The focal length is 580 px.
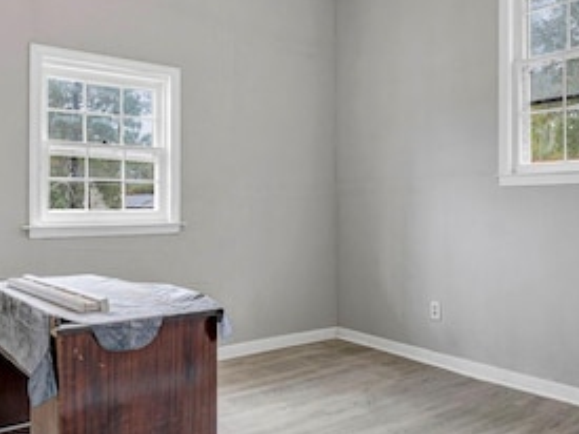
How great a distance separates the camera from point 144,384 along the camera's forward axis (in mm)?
1677

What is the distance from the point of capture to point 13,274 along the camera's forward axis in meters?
3.22

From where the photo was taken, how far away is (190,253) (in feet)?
12.9

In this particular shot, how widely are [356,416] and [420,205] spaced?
165cm

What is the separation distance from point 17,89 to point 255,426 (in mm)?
2252

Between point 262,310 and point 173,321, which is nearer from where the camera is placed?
point 173,321

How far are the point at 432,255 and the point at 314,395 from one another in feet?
4.30

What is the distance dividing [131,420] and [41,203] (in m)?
2.05

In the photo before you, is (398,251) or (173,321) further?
(398,251)

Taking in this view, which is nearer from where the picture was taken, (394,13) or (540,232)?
(540,232)

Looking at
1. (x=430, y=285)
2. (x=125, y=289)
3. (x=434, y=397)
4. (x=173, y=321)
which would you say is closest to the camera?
(x=173, y=321)

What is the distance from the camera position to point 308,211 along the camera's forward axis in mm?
4591

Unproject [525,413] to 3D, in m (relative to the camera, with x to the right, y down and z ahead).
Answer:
(1.23, 1.03, 3.00)

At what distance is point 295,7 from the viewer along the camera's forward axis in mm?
4510

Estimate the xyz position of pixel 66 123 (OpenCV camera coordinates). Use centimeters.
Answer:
(-135, -56, 347)

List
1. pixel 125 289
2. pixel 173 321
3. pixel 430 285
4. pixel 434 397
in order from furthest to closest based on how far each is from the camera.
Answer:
pixel 430 285, pixel 434 397, pixel 125 289, pixel 173 321

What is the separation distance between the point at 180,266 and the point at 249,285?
59 centimetres

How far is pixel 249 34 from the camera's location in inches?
167

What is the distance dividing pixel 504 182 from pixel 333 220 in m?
1.58

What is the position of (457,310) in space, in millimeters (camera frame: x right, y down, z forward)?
(1113, 623, 3801)

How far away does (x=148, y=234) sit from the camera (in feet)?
12.3

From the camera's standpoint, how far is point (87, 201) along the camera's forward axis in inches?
139

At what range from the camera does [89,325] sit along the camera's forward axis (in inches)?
61.2
